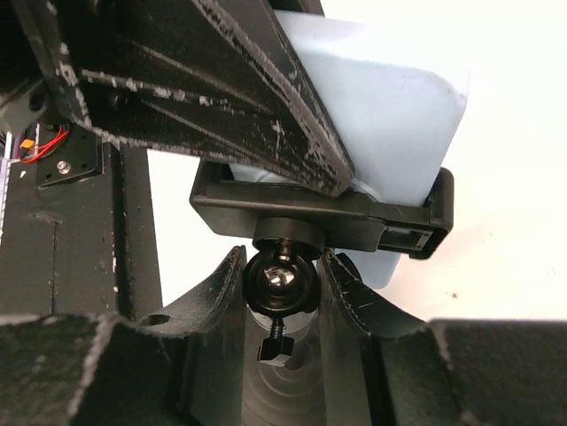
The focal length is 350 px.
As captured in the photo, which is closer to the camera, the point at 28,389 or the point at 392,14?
the point at 28,389

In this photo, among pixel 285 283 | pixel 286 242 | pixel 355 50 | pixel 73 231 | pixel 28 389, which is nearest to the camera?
pixel 28 389

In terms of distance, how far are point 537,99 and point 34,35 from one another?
433 millimetres

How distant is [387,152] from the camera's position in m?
0.10

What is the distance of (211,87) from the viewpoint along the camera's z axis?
8.8cm

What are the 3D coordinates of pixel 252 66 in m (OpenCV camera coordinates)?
(-0.008, -0.035, 0.080)

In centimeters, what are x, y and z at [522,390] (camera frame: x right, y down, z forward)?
(2.1, 1.5, 3.0)

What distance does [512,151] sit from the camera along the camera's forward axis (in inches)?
13.29

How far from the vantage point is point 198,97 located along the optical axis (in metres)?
0.09

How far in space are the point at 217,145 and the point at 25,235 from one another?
350 mm

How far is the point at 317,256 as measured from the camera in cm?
12.9

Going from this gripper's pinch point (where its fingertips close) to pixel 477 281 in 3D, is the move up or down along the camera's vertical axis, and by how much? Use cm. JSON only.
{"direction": "down", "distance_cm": 3.9}

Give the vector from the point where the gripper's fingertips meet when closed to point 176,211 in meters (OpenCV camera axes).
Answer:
(-0.111, -0.021, 0.201)

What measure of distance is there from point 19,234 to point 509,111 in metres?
0.52

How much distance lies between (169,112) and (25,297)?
0.32 meters

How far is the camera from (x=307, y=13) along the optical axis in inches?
3.58

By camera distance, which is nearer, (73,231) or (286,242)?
(286,242)

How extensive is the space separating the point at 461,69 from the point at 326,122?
3.4 cm

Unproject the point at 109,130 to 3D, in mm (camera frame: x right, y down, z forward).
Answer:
(-52, -25, 101)

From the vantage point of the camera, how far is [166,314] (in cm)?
8.0

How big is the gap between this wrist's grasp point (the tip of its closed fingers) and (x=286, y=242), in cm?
2.7

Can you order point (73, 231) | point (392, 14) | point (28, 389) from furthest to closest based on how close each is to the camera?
point (392, 14) > point (73, 231) > point (28, 389)

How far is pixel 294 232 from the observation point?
0.12 m

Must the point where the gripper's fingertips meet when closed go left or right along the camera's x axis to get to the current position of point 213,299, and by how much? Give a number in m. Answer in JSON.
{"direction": "left", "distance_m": 0.018}

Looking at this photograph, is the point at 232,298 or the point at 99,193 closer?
the point at 232,298

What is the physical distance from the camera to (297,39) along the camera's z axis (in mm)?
82

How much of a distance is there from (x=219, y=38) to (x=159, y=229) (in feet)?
0.97
